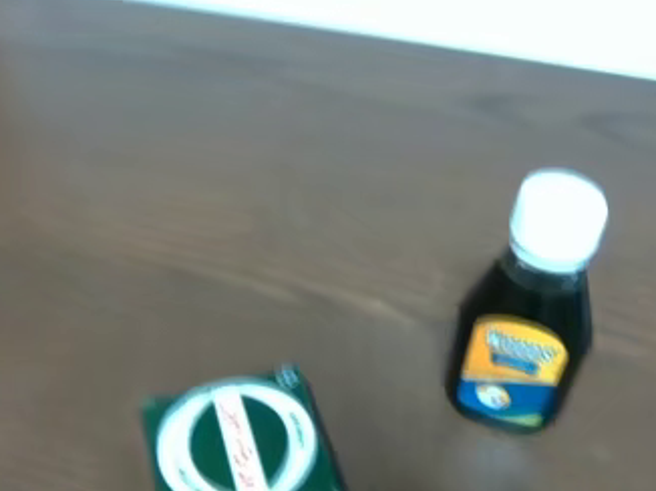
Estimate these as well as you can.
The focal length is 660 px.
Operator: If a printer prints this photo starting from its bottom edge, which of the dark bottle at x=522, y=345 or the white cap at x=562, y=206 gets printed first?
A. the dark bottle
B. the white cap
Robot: A. the dark bottle
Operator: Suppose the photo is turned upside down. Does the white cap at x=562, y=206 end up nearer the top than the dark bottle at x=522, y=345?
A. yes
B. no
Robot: B. no
